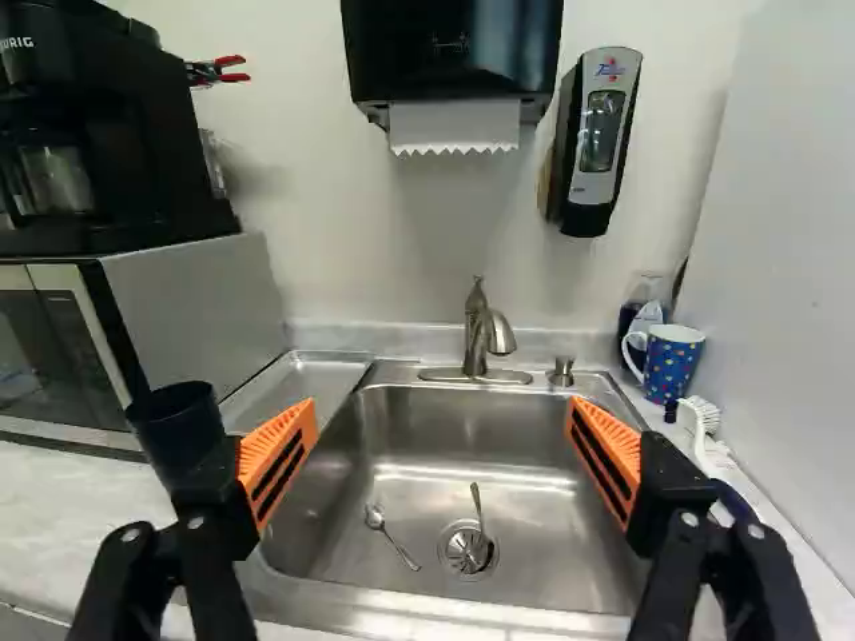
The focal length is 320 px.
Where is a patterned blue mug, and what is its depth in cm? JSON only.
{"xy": [668, 361], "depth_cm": 59.5}
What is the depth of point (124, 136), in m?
0.461
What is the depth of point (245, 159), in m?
0.716
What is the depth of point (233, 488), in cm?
11.3
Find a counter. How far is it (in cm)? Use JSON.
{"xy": [80, 508], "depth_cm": 43.4}
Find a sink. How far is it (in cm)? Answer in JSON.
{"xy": [401, 468], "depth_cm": 74.1}
